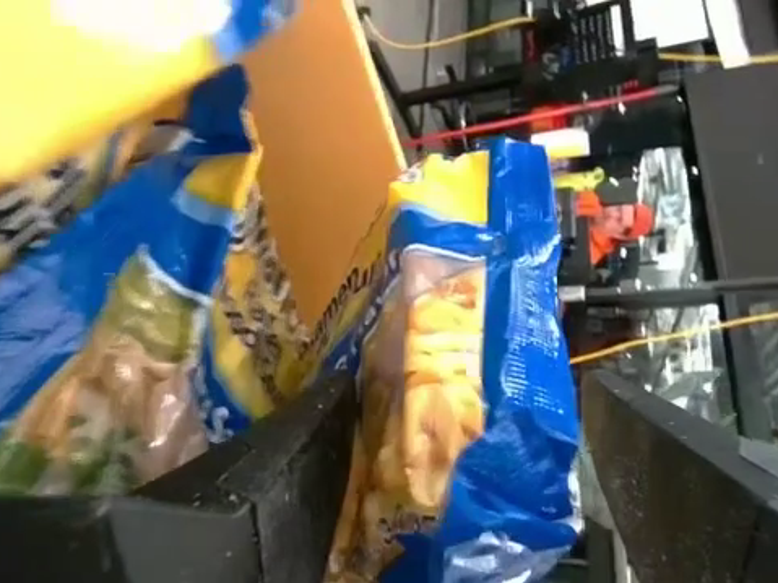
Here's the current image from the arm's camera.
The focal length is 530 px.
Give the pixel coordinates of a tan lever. This photo doesn't show any tan lever.
Sideways move to line up with the blue-yellow packet at pixel (463, 358), please. No need to be exact. 2 mm to the left
